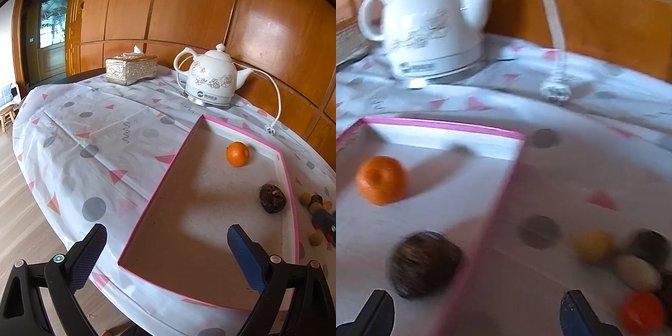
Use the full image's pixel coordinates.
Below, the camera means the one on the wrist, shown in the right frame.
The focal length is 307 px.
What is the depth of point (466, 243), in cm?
21.9
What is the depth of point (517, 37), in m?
0.446
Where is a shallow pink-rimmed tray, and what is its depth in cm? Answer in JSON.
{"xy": [483, 233], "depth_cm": 18.9}
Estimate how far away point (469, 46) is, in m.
0.397
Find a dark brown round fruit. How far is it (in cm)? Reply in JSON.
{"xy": [424, 264], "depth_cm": 17.9}
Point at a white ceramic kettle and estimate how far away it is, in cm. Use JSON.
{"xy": [428, 29], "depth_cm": 35.4}
